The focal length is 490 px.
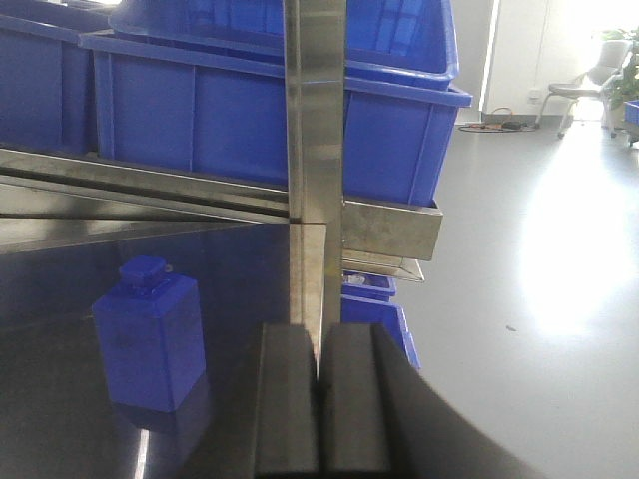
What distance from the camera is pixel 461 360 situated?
1.511m

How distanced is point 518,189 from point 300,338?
10.280ft

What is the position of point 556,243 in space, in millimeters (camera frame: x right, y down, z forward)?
(1103, 94, 2289)

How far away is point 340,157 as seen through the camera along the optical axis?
1.785 feet

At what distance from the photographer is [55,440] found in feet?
0.877

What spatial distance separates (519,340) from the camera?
5.278ft

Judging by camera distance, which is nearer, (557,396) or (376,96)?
(376,96)

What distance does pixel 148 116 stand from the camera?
0.605m

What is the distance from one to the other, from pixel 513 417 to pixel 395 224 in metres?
0.946

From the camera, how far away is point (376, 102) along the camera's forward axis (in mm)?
583

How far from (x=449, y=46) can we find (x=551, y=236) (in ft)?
6.534

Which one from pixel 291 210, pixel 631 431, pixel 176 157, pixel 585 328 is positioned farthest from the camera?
pixel 585 328

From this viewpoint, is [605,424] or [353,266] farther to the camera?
[605,424]

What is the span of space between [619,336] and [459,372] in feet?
1.991

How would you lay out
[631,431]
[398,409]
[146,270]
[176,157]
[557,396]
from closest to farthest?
[398,409] → [146,270] → [176,157] → [631,431] → [557,396]

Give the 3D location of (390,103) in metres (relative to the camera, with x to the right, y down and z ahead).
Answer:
(0.086, -0.144, 0.584)

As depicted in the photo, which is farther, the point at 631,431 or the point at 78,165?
the point at 631,431

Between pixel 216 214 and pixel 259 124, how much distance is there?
0.122 meters

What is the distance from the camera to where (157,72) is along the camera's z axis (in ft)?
1.909

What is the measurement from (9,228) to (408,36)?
0.659 meters

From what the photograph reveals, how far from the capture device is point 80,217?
1.891 feet

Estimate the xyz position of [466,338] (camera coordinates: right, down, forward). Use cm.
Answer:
(48.4, 37.8, 161.1)

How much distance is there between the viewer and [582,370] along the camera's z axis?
1474mm
